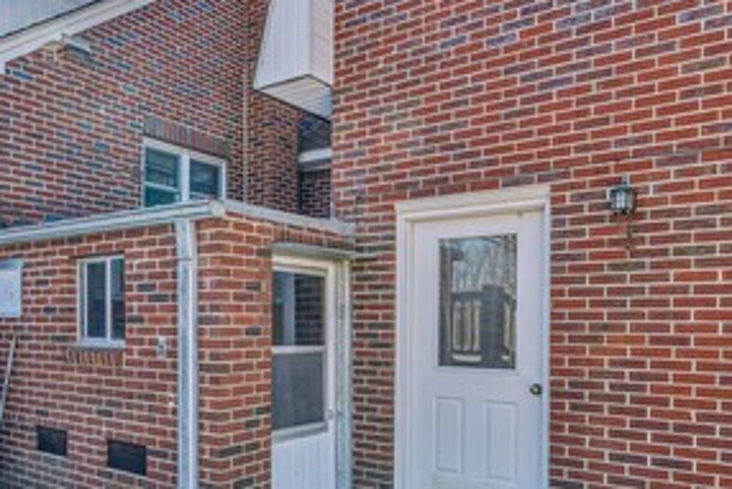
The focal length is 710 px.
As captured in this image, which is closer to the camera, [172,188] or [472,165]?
[472,165]

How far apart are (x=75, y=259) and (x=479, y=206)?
298 centimetres

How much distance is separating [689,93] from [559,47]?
0.87 metres

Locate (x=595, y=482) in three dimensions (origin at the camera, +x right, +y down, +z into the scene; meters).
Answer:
(1.43, 1.54, 4.67)

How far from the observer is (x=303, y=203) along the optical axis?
9941 mm

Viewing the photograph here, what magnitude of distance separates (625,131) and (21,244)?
442cm

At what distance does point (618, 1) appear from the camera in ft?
16.4

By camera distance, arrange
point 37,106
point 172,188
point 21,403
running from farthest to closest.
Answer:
point 172,188 > point 37,106 > point 21,403

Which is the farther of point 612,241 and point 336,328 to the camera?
point 336,328

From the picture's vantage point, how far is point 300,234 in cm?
517

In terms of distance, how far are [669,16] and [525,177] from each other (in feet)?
3.93

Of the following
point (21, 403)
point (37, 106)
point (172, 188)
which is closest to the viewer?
point (21, 403)

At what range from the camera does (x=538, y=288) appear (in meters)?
5.05

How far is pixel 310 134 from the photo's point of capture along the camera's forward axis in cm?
1013

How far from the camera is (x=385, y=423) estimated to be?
5427 mm

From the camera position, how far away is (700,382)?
4.50 m

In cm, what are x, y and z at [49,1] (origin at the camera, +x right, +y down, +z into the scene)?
(-316, -239, 701)

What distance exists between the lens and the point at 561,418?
189 inches

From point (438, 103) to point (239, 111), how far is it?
4133 mm

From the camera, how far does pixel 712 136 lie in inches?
182

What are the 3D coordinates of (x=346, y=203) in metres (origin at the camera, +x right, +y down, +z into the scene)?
(-0.19, -0.31, 5.88)

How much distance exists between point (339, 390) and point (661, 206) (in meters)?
2.56
